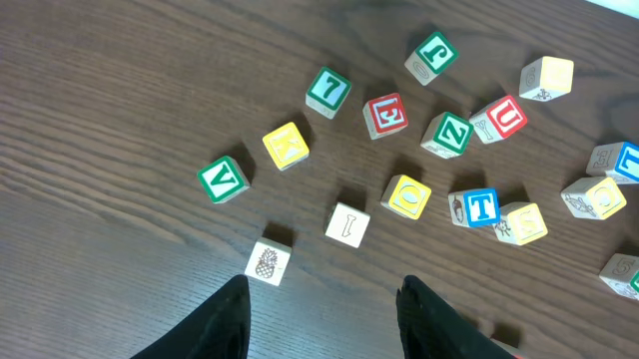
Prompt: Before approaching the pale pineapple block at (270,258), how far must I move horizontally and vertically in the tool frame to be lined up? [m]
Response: You'd move 0.042 m to the left and 0.104 m down.

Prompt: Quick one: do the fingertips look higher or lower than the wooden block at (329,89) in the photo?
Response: The fingertips are lower in the photo.

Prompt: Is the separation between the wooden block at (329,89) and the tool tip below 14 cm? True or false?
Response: false

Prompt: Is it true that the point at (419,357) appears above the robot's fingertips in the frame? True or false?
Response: False.

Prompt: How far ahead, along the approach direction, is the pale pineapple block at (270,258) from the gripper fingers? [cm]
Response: Approx. 14.0 cm.

